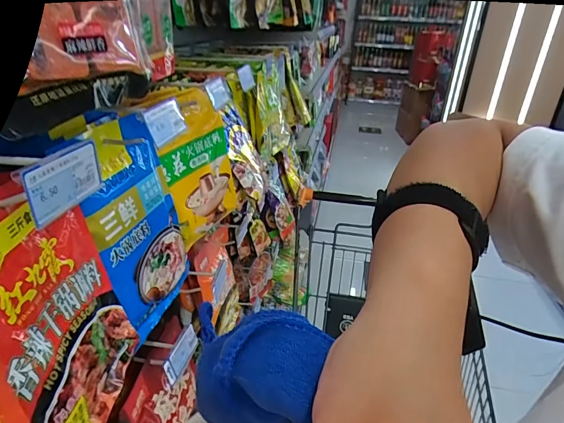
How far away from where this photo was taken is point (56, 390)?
338 millimetres

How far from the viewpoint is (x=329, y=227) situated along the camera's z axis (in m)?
1.167

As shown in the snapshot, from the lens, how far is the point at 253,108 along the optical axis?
3.710ft

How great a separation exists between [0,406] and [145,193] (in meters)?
0.308

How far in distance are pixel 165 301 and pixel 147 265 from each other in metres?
0.075

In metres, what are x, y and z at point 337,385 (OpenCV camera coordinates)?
(0.021, 0.065, 0.144)

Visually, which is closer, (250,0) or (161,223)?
(161,223)

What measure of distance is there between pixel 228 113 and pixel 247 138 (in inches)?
3.10

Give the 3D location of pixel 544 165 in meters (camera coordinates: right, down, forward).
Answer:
(0.172, -0.030, 0.251)

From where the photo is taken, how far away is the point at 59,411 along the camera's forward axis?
13.46 inches

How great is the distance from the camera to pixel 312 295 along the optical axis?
1072 mm

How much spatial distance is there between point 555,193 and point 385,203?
10.6cm

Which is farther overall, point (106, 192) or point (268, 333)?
point (106, 192)

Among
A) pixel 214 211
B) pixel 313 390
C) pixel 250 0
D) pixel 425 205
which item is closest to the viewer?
pixel 313 390

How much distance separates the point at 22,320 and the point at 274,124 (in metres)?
1.119

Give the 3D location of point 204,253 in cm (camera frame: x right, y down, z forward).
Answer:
(-18.9, 10.4, 94.0)

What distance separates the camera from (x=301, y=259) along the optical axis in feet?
6.763

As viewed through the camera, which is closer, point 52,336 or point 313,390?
point 313,390

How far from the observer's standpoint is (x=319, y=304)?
1.069m

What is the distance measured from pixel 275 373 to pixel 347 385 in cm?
4.0

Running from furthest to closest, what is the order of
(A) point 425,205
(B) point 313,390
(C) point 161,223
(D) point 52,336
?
1. (C) point 161,223
2. (D) point 52,336
3. (A) point 425,205
4. (B) point 313,390

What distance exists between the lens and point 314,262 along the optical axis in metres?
1.063

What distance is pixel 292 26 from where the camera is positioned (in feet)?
4.687
